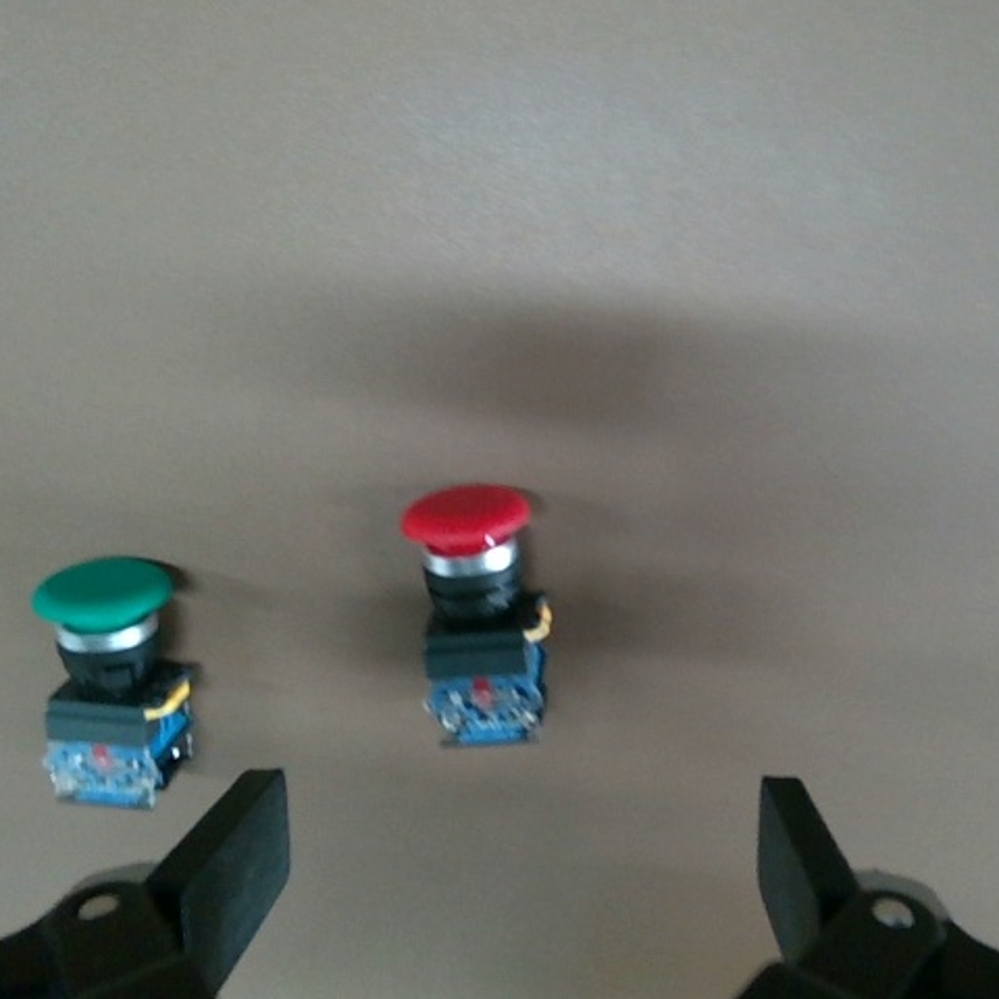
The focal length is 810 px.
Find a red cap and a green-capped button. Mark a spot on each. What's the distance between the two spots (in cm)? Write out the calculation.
Red cap: pixel (460, 521), depth ~ 23.6 cm
Green-capped button: pixel (105, 594), depth ~ 24.7 cm
Offset across the image ~ 11.5 cm
Depth offset = 24.7 - 23.6 = 1.1 cm
Straight-line distance = sqrt(offset across the image**2 + depth offset**2) = sqrt(11.5**2 + 1.1**2) = 11.6 cm
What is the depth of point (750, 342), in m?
0.243
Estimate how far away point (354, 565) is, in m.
0.268
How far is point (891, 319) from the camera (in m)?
0.240
